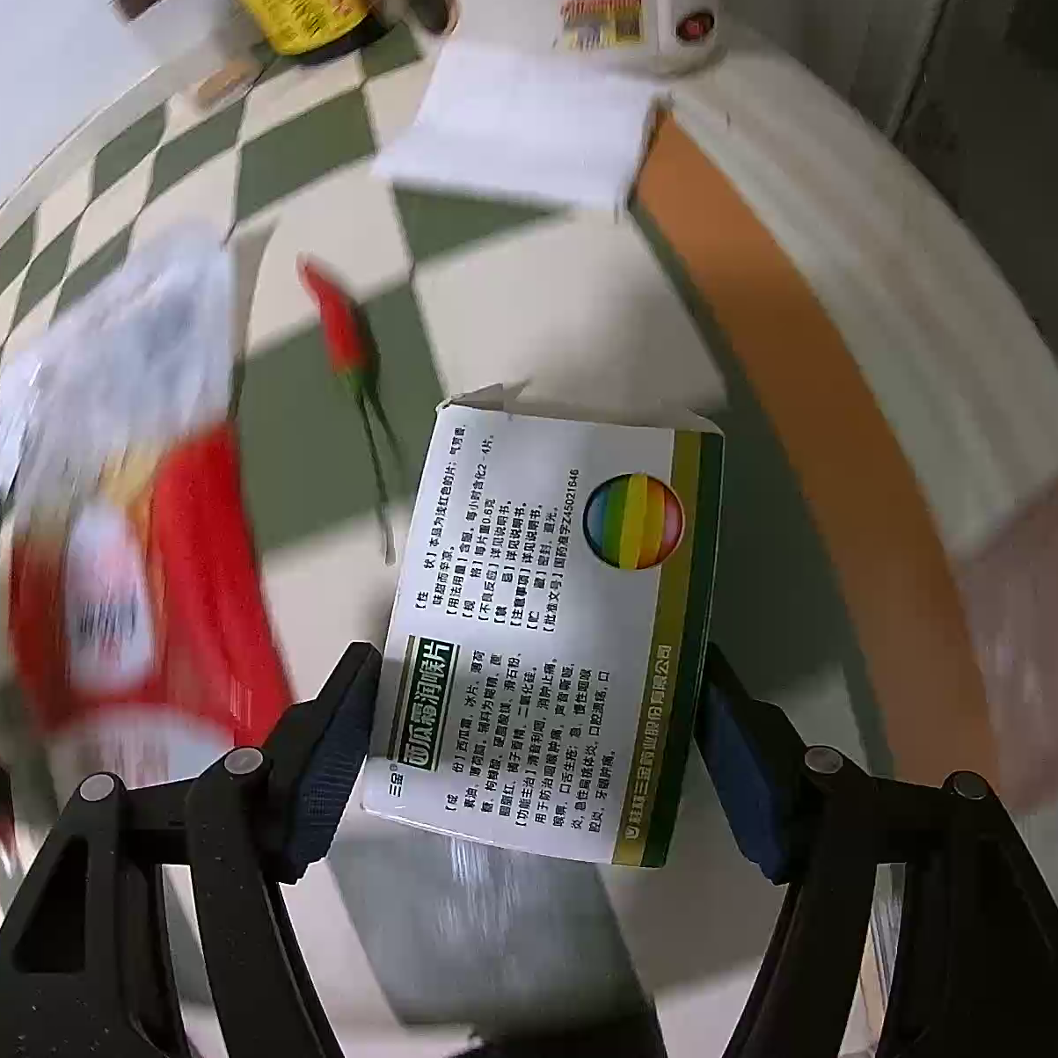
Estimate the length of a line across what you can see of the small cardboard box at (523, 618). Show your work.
Real span ≈ 6.3 cm
Edges: (396, 596), (704, 650)
Apparent span = √((704 − 396)² + (650 − 596)²) = 313 px
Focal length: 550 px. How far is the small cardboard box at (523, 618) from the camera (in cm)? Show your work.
Distance = focal length × real span / apparent span = 550 × 6.3 / 313 = 11.1 cm
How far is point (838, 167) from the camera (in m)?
0.155
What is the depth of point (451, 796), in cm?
9.5
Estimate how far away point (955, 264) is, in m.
0.140
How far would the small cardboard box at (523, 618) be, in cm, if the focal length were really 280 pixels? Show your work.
Distance = focal length × real span / apparent span = 280 × 6.3 / 313 = 5.6 cm
